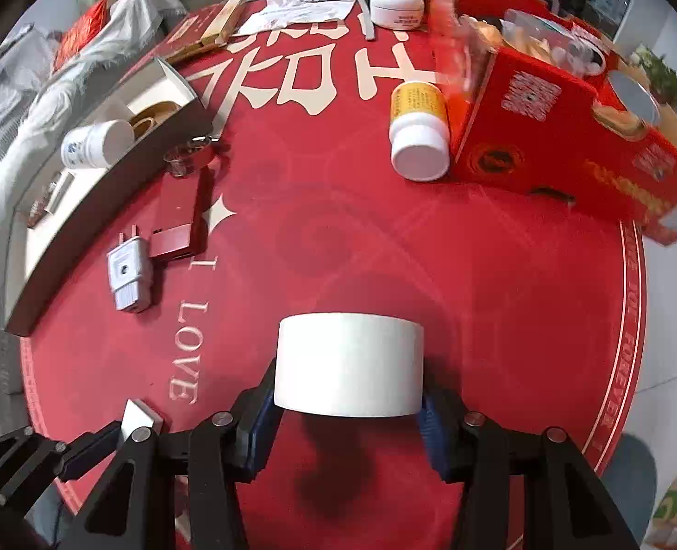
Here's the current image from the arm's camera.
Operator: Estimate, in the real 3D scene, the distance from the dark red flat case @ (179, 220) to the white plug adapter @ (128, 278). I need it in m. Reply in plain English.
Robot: Straight-line distance, the dark red flat case @ (179, 220) to the white plug adapter @ (128, 278): 0.046 m.
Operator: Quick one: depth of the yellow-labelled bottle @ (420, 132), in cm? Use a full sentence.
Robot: The range from the camera to the yellow-labelled bottle @ (420, 132) is 12.7 cm.
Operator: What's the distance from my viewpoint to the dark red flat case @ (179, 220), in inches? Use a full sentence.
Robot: The camera sees the dark red flat case @ (179, 220) at a depth of 5.8 in.
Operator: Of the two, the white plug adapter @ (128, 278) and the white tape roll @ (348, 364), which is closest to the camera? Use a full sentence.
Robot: Comparing the white plug adapter @ (128, 278) and the white tape roll @ (348, 364), the smaller distance from the camera belongs to the white tape roll.
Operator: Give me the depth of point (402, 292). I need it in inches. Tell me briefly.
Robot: Point (402, 292) sits 5.3 in from the camera.
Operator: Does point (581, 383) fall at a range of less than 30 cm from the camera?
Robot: yes
